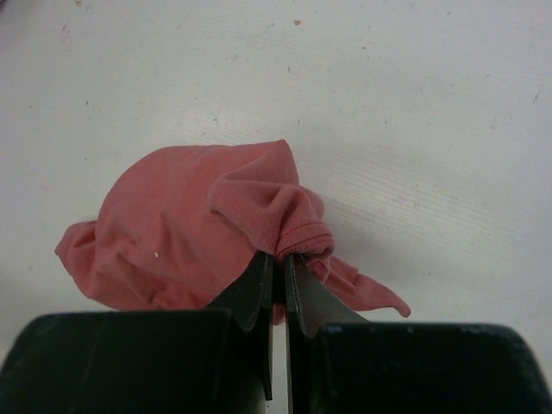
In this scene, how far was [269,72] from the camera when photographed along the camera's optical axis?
336 mm

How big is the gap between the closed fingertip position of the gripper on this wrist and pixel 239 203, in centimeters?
2.9

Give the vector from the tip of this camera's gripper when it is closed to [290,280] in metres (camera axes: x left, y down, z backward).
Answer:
(-0.004, 0.003, 0.048)

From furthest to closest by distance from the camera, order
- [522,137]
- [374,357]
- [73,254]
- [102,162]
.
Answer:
[102,162] > [73,254] > [522,137] > [374,357]

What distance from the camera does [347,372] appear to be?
0.031 metres

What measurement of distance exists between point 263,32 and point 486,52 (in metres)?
0.207

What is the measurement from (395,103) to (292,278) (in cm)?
25.9

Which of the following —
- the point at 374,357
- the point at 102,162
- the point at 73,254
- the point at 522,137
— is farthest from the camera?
the point at 102,162

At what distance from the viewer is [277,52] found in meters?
0.334

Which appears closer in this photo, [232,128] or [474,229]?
[474,229]

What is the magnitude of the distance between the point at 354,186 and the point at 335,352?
291 mm

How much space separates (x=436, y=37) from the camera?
304mm

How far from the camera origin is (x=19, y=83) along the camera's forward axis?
0.399m

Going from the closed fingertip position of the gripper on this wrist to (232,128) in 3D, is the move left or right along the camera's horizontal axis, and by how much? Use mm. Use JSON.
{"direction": "left", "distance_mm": 49}

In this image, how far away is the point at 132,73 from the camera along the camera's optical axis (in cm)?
36.8

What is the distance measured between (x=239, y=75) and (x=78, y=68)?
19.6cm

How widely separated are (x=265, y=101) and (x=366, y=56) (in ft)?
0.344

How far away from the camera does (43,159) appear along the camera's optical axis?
0.389m

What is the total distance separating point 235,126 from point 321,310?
0.952 ft

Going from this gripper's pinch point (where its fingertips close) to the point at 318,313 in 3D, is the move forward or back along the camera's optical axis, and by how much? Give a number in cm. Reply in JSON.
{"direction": "back", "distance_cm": 7.3}

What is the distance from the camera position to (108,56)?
1.229 feet

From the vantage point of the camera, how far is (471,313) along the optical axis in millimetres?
291

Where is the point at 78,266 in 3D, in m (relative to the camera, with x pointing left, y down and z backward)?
(0.201, 0.053, -0.330)

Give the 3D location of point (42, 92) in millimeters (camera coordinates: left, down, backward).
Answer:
(281, -140, -392)

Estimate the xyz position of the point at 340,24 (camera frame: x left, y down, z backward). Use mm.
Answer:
(-55, -180, -322)

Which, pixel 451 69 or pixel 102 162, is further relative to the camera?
pixel 102 162
